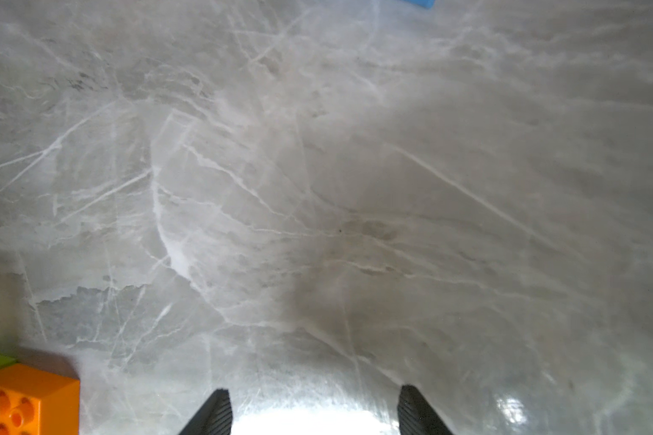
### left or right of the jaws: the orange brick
Left, I think.

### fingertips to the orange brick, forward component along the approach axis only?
Something like 2.8 cm.

